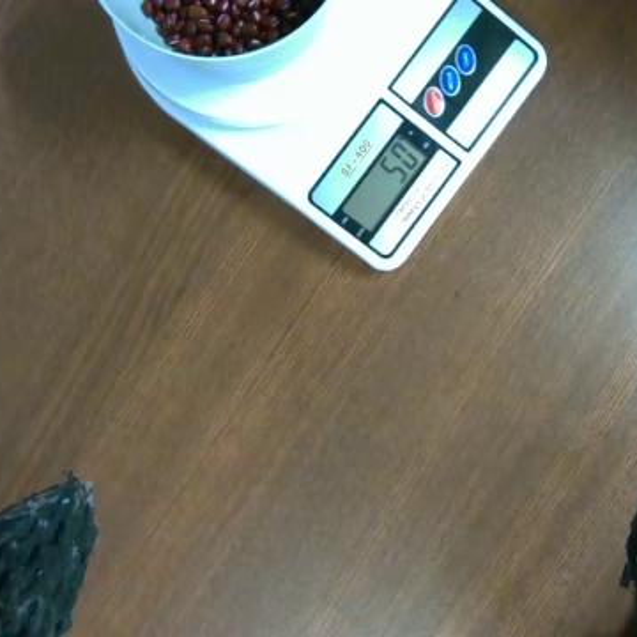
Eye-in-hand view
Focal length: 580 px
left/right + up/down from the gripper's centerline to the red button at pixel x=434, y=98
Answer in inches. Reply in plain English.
Relative to where the gripper currently aims, the red button at pixel x=434, y=98 lies 1.3 in to the right and 1.7 in up.
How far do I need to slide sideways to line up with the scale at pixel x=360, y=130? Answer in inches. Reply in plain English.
The left/right displacement of the scale at pixel x=360, y=130 relative to the tool tip is 0.2 in to the left.
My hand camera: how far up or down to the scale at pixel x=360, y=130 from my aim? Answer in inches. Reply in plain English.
In the gripper's frame, the scale at pixel x=360, y=130 sits relative to its pointing line, up or down, at 1.1 in up.
